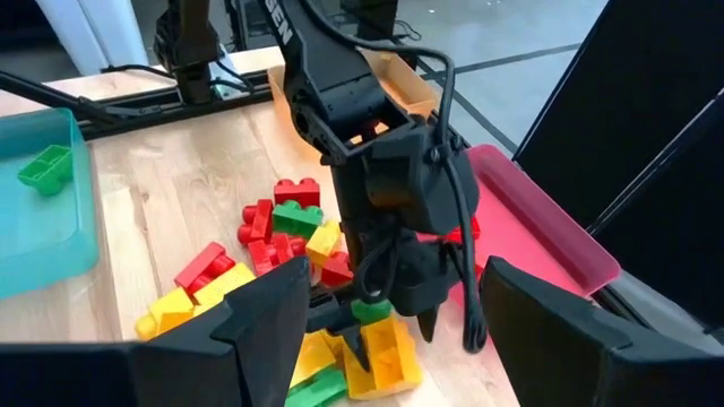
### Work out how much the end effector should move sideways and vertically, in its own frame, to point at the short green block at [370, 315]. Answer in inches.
left 0.2in, down 7.0in

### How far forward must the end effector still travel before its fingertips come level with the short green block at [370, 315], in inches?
~8.4in

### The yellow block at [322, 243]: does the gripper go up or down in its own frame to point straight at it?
down

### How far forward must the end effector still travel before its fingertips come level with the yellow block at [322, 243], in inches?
~12.5in

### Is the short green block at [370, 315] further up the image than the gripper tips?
no

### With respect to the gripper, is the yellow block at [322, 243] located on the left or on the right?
left

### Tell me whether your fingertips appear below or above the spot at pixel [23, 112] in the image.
below

